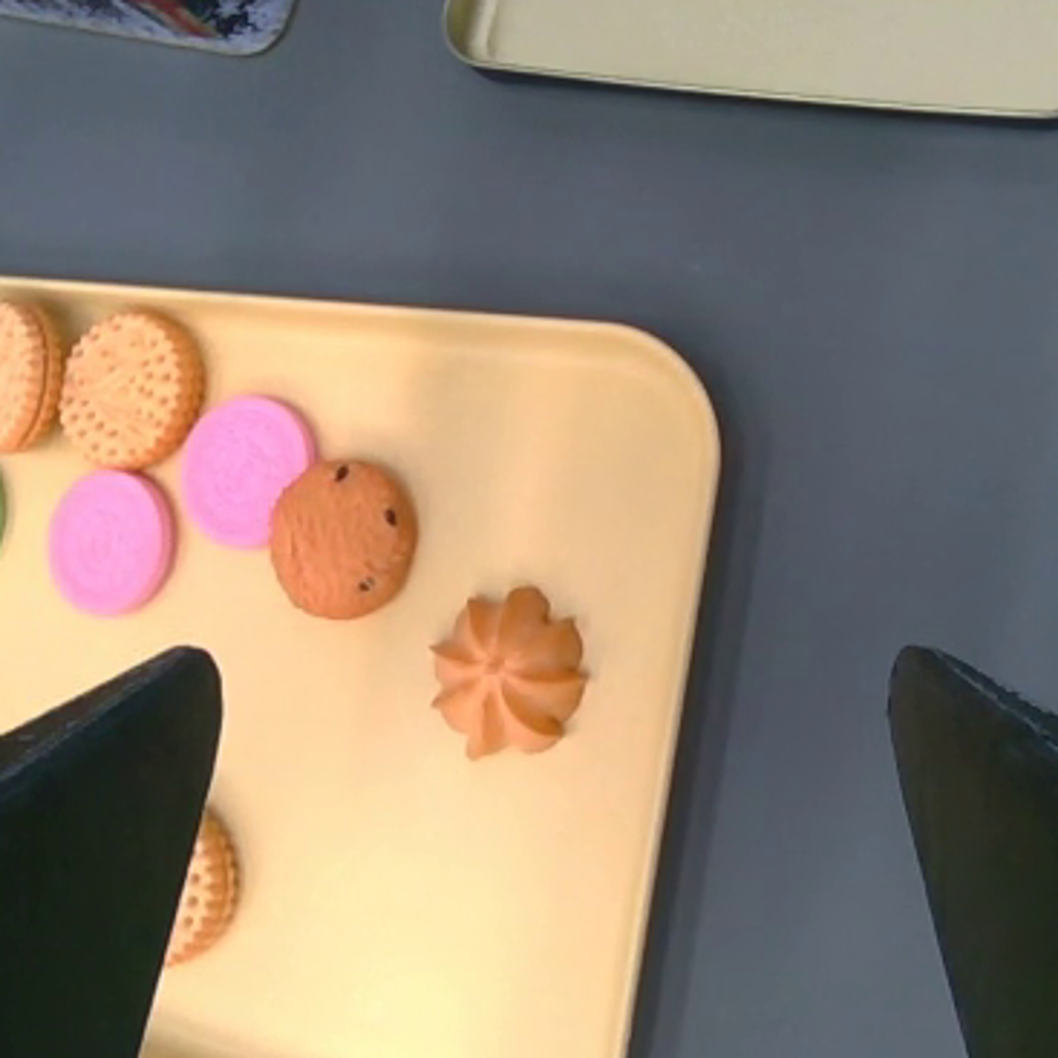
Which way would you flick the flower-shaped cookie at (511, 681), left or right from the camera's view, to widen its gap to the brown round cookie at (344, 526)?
right
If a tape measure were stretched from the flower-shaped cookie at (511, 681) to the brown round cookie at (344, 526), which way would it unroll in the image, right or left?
left
